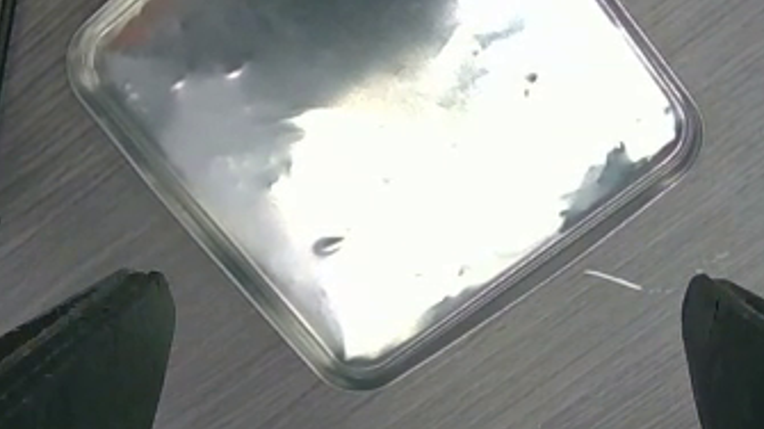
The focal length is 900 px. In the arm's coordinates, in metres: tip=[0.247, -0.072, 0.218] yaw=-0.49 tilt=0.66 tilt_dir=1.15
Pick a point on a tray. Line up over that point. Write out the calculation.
Tray: at (379, 81)
Going straight down, the gripper lands at: (457, 113)
Error right in the image ≈ -0.030 m
Error up in the image ≈ 0.012 m
Image right, in the arm's axes = (cos(yaw), sin(yaw)) = (cos(-0.49), sin(-0.49)) = (0.882, -0.471)
Image up, in the arm's axes = (-sin(yaw), cos(yaw)) = (0.471, 0.882)
Move = error right × image right + error up × image up = -0.030 × (0.882, -0.471) + 0.012 × (0.471, 0.882) = (-0.021, 0.025) m
Target = tip + move = (0.247, -0.072) + (-0.021, 0.025) = (0.226, -0.047) m
Length of the move = √((-0.021)² + 0.025²) = 0.033 m
Lined up already (within 0.02 m)? 0.033 ≥ 0.02, so no
